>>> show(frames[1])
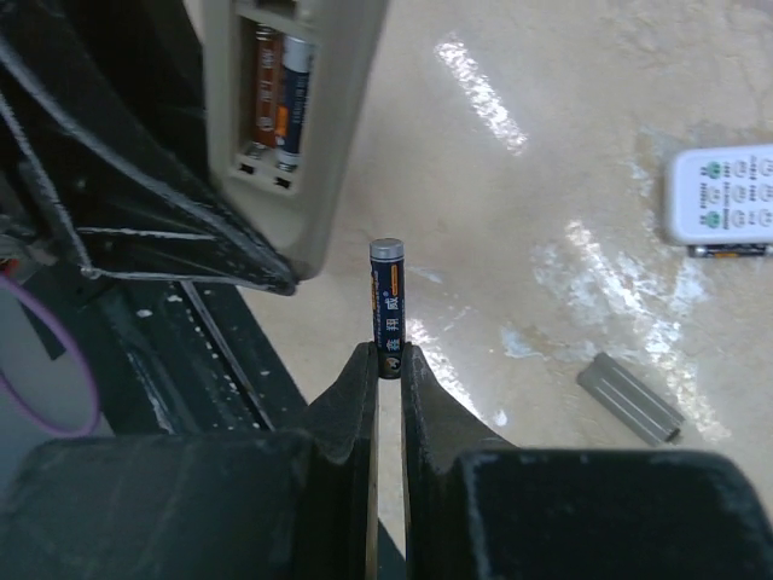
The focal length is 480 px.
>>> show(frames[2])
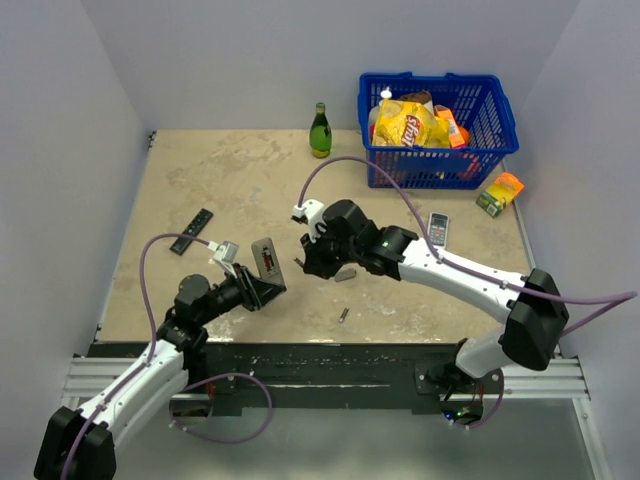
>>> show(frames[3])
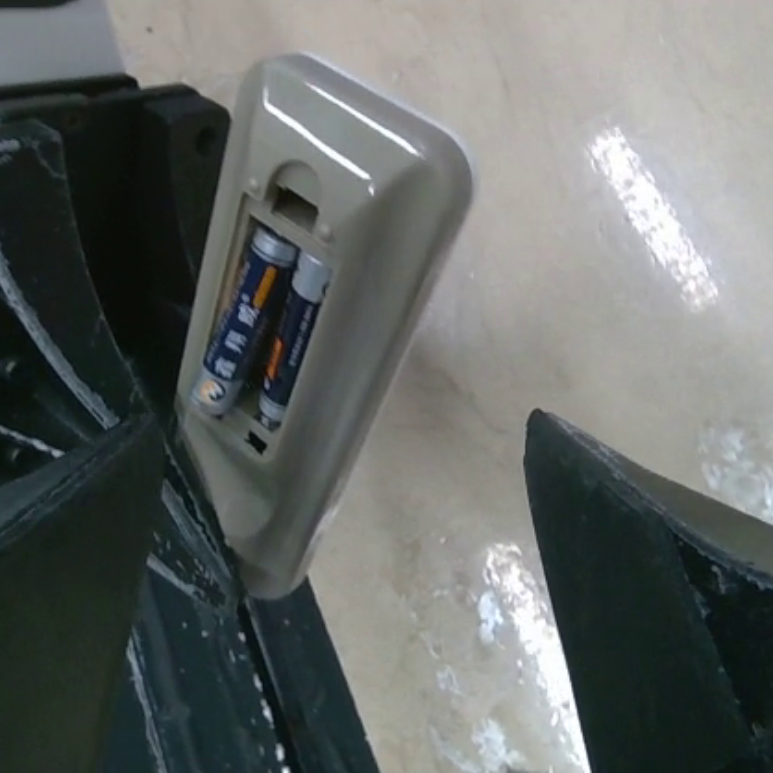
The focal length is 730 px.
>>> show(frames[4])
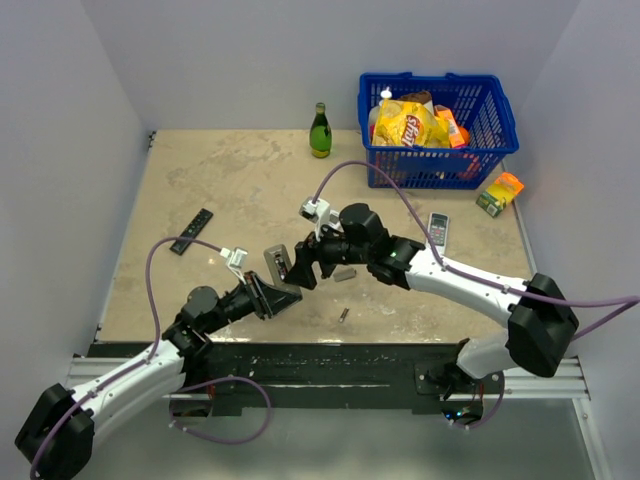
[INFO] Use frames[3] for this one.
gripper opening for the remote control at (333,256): 1.8 in
